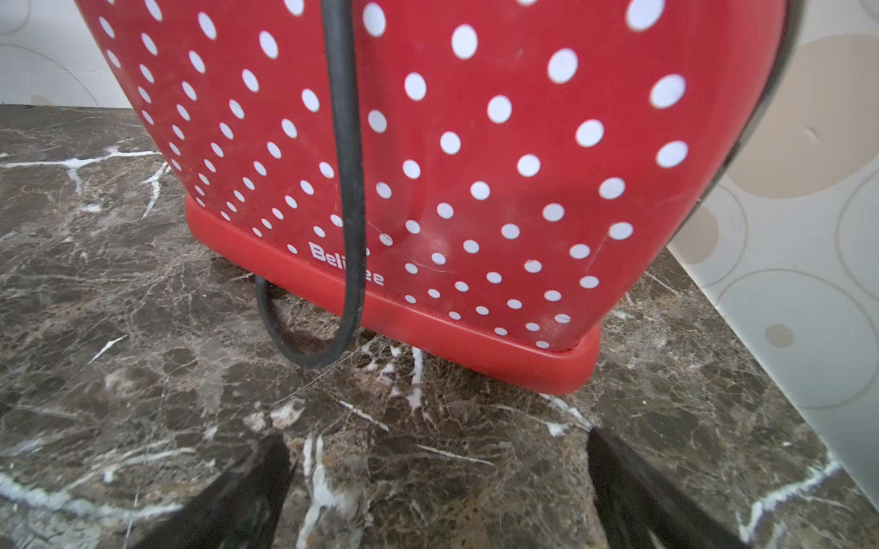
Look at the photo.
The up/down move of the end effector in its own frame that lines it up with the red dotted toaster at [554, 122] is 0.08 metres up.
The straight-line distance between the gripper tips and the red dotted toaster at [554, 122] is 0.09 metres.
